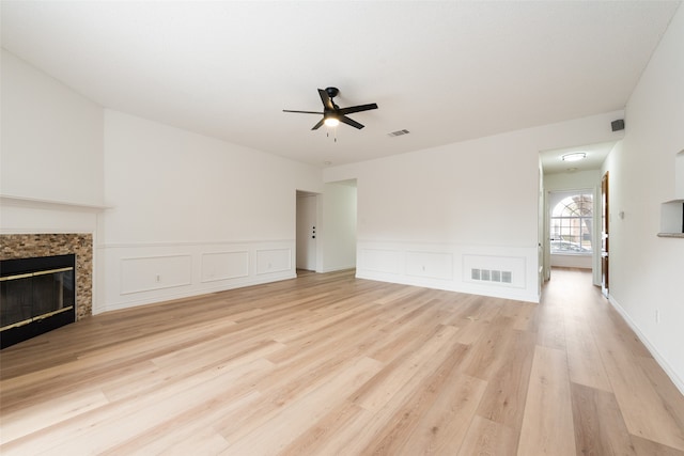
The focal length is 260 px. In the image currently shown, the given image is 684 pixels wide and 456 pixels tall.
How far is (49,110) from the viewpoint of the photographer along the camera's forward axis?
2.91 metres

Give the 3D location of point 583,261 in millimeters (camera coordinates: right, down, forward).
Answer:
(7297, 1003, 8023)

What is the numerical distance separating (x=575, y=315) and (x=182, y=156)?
628 cm

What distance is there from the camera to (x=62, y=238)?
3.09 meters

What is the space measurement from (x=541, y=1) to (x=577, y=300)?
14.5 ft

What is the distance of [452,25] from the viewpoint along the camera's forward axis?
82.4 inches

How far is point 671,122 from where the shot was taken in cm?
208

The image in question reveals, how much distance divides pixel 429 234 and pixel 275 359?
3.94m

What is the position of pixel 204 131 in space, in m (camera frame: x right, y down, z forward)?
(-2.31, -1.62, 4.46)

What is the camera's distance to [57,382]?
1930mm

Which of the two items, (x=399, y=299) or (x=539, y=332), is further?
(x=399, y=299)

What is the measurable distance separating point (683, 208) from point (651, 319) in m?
1.07

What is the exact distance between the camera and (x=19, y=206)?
2.66 metres

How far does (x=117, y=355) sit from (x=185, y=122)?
3251 millimetres

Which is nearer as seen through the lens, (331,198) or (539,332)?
(539,332)

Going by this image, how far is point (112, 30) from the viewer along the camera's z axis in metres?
2.17

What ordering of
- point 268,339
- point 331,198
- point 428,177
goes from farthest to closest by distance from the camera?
point 331,198, point 428,177, point 268,339

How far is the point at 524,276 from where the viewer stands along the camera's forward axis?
14.0ft

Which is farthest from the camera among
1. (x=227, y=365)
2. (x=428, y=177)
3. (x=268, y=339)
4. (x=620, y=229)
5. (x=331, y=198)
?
(x=331, y=198)

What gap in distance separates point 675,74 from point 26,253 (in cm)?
598

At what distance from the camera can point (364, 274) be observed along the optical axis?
621 centimetres

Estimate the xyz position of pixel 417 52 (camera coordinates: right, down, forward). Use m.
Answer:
(0.69, -1.60, 2.42)

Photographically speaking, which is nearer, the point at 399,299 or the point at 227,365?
the point at 227,365
